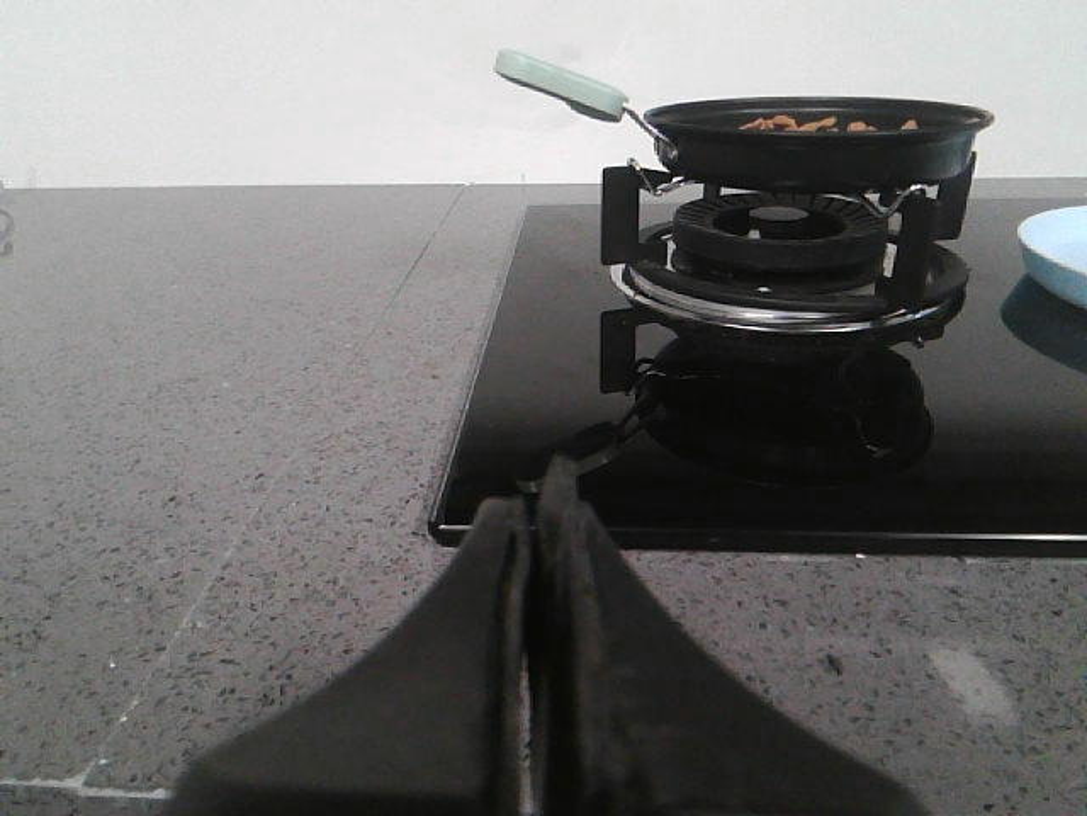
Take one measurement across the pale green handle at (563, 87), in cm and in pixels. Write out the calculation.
True span ≈ 6.5 cm
Edges: (494, 61), (626, 111)
Span in the image = √((626 − 494)² + (111 − 61)²) = 141 px
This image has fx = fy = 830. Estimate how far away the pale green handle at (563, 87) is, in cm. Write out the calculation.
Distance = focal length × true span / span in the image = 830 × 6.5 / 141 = 38.3 cm
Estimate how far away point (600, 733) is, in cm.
6.5
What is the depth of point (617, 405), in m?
0.328
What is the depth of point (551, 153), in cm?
71.1
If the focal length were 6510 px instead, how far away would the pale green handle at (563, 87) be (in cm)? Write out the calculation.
Distance = focal length × true span / span in the image = 6510 × 6.5 / 141 = 300.1 cm
